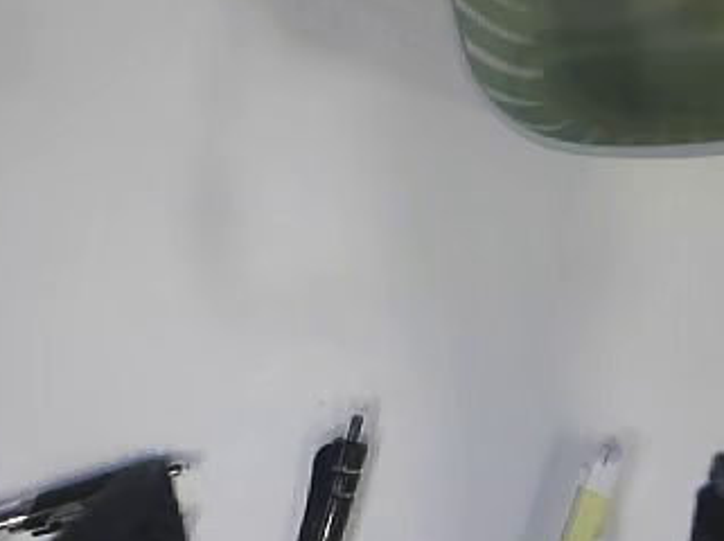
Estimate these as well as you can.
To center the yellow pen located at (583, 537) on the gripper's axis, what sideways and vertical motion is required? 50 millimetres to the right, 144 millimetres down.
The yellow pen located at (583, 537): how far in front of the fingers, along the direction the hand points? 170 millimetres.
